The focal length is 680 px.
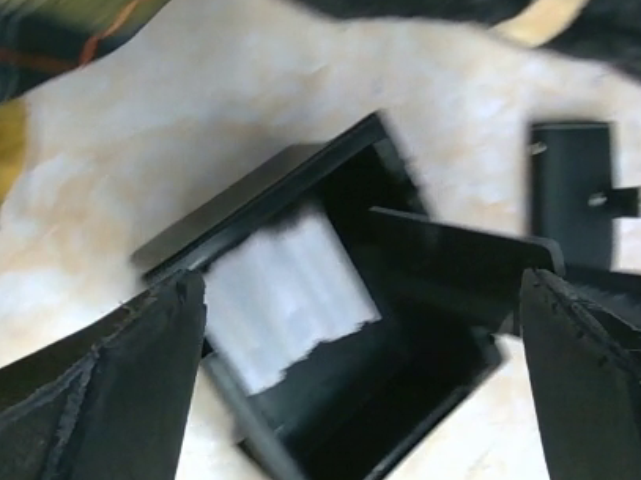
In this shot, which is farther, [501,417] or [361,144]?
[501,417]

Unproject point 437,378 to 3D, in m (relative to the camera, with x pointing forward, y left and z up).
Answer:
(0.373, -0.064, -0.075)

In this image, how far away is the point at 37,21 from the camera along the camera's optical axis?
7.30 inches

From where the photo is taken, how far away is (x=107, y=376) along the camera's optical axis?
0.314ft

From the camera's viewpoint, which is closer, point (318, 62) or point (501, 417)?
point (318, 62)

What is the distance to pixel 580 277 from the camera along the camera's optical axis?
22.1 centimetres

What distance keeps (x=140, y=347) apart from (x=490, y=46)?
35.4 cm

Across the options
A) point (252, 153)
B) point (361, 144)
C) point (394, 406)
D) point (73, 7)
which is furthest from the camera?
point (394, 406)

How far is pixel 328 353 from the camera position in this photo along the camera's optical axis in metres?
0.370

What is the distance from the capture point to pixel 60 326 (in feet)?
1.005

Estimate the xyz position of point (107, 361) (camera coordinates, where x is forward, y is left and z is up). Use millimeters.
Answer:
(96, 29, -17)

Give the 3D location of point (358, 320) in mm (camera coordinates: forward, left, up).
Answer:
(285, -16, -33)

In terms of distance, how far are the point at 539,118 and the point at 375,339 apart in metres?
0.182

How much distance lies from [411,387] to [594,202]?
183 millimetres

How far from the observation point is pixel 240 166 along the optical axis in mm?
338

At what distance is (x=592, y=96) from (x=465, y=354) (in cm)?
22.3

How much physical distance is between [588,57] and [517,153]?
7.3 cm

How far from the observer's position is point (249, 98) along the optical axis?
336 mm

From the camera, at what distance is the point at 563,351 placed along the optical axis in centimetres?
11.8

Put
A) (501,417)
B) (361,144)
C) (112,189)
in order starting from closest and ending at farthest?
(361,144)
(112,189)
(501,417)

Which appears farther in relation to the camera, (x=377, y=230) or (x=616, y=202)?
(x=616, y=202)

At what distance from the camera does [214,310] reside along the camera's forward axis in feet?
0.841
